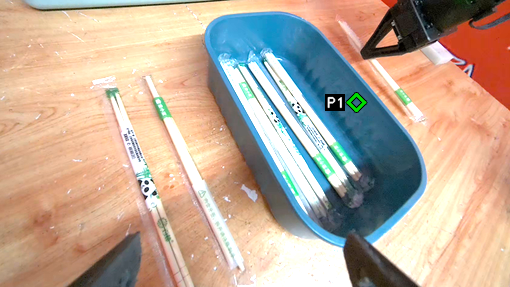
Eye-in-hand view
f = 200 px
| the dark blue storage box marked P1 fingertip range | 225 millimeters |
